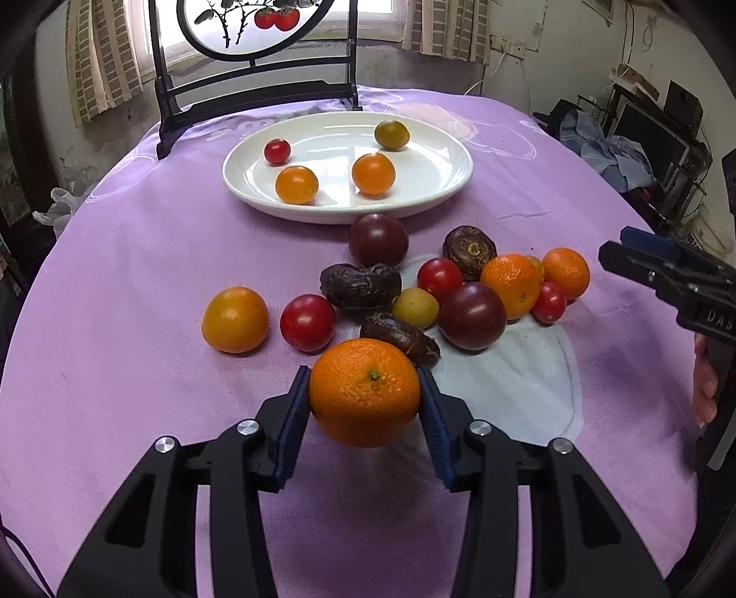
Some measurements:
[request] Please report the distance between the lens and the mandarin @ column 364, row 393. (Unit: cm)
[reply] 9.5
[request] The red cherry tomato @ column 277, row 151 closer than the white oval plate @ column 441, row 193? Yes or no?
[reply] no
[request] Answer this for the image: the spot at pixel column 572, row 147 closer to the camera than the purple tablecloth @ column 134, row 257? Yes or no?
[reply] no
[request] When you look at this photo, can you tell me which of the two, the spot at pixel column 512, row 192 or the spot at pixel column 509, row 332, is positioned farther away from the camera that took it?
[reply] spot at pixel column 512, row 192
